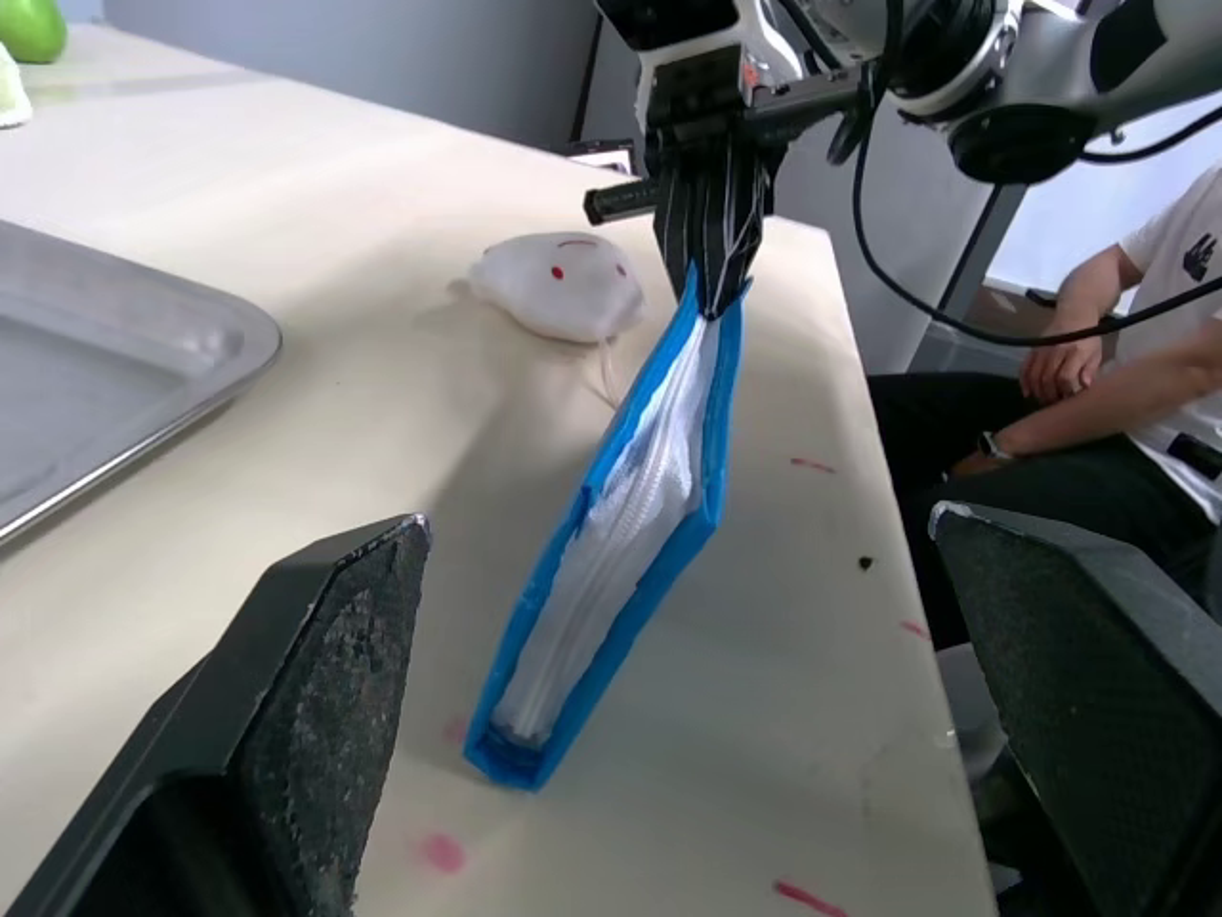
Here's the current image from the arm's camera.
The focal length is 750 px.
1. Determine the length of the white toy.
0.091 meters
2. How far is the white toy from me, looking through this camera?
0.373 meters
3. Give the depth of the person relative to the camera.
0.986 meters
